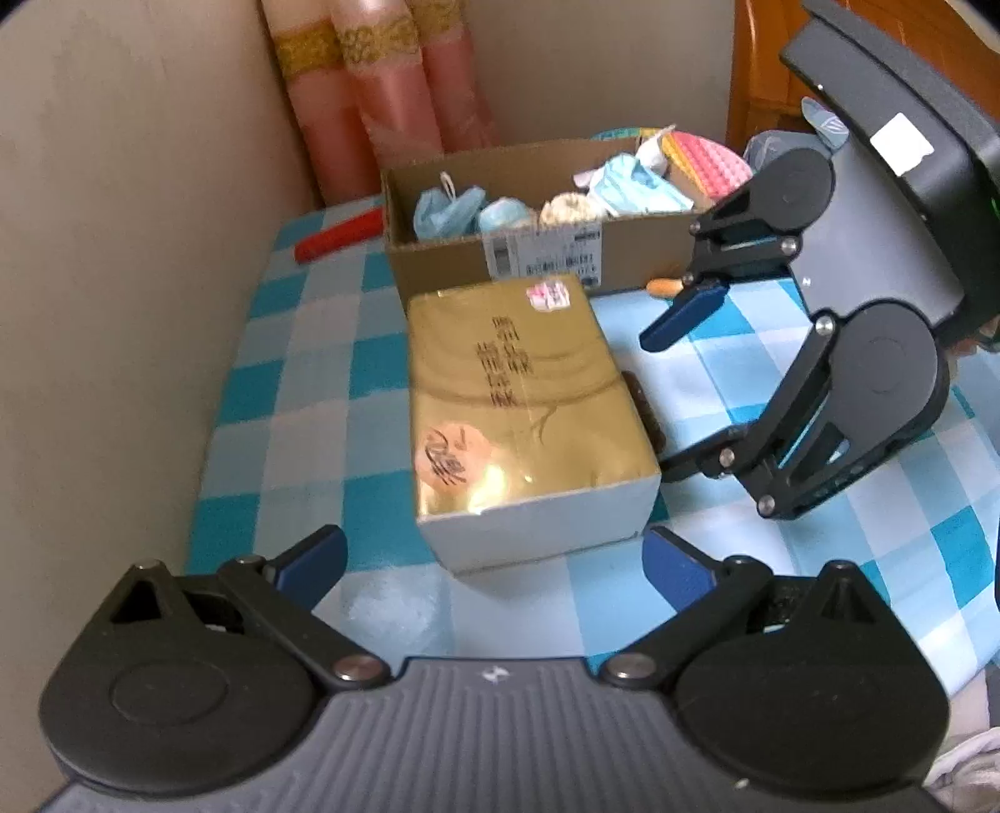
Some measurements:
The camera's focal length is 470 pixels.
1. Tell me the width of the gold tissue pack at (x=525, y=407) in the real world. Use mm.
93 millimeters
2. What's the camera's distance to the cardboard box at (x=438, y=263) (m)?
0.272 meters
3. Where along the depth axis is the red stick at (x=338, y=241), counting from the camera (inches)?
15.6 inches
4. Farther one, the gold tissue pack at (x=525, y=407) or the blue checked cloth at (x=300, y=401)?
the blue checked cloth
